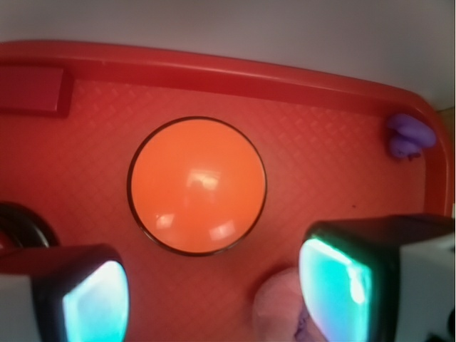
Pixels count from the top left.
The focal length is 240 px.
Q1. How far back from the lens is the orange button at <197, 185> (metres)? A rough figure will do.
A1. Around 0.12 metres

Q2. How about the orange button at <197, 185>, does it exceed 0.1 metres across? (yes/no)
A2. No

